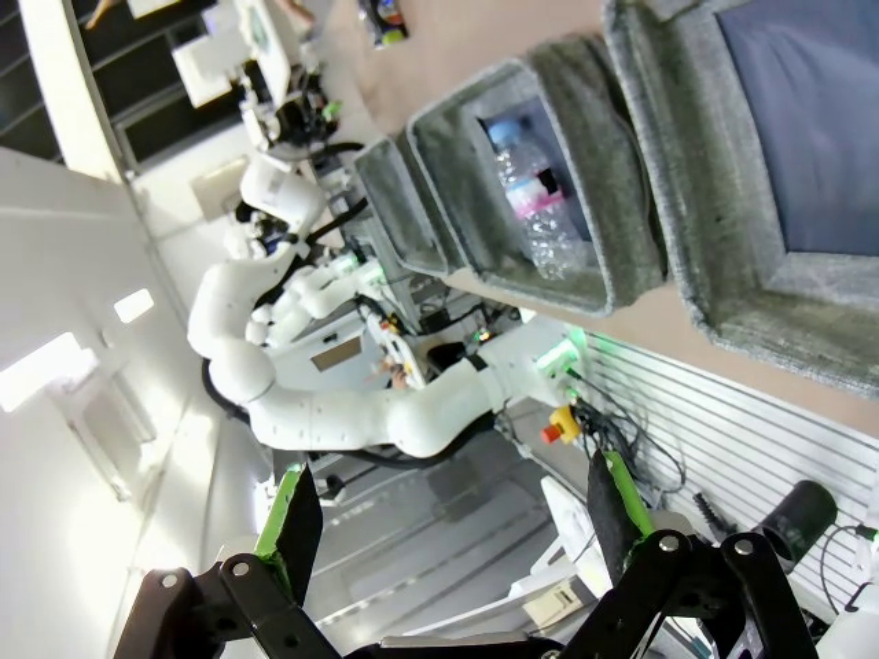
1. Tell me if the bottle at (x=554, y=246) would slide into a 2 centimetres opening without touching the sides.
No
